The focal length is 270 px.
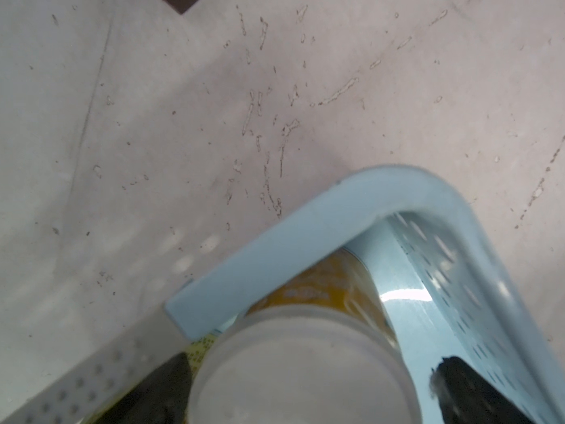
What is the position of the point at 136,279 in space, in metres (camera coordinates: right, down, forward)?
(-0.079, 0.035, 0.162)

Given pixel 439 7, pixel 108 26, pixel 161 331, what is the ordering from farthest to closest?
pixel 108 26, pixel 439 7, pixel 161 331

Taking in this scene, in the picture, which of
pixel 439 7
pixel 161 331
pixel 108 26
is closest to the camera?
pixel 161 331

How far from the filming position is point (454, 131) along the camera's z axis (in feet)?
0.393

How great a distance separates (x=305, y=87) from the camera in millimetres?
127

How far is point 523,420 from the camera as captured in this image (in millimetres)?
58

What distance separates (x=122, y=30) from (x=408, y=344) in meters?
0.204

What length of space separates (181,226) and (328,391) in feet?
0.368

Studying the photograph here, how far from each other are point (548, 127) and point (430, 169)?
2.20 inches

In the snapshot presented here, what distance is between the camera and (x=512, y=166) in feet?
0.388

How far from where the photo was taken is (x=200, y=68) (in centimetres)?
13.3

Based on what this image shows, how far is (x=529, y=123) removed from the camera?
0.373 feet

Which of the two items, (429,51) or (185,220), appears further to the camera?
(185,220)

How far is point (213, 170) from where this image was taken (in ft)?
0.466

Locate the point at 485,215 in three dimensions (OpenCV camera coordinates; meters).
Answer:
(0.102, 0.002, 0.125)

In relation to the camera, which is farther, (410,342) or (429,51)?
(410,342)

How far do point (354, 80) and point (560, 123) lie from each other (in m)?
0.098

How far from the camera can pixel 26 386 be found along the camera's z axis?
190 mm

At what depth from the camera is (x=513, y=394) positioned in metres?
0.085

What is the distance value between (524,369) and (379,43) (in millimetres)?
123

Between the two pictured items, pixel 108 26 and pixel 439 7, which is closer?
pixel 439 7

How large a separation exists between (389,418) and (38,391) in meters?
0.225

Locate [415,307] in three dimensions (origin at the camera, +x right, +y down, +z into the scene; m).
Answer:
(0.072, 0.048, 0.138)
